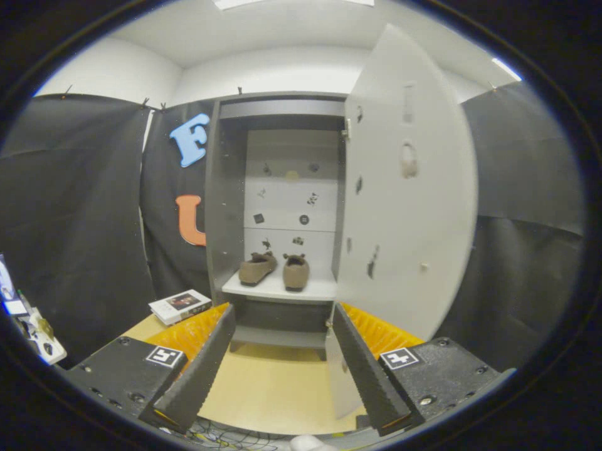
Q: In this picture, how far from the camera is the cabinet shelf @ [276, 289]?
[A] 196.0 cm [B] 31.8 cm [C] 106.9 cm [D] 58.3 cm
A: D
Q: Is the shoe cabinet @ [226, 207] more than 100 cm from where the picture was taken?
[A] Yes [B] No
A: B
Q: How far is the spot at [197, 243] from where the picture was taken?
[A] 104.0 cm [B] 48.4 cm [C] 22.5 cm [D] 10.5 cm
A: A
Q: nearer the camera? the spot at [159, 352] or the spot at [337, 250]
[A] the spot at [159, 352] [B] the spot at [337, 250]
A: A
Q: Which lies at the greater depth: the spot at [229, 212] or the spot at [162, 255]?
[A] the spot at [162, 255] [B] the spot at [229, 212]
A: A
